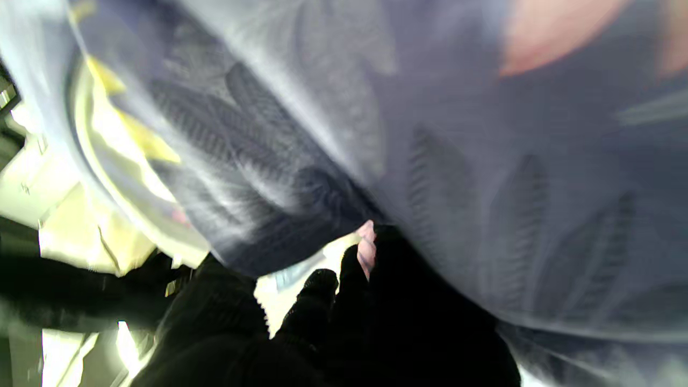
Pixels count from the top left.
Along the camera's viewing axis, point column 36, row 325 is 0.18 metres out.
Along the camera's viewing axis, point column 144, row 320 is 0.22 metres out.
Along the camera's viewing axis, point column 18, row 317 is 0.17 metres out.
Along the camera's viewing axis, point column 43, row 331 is 0.18 metres out.
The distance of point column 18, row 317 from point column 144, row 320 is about 0.07 metres.
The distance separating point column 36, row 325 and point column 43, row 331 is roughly 0.01 metres.
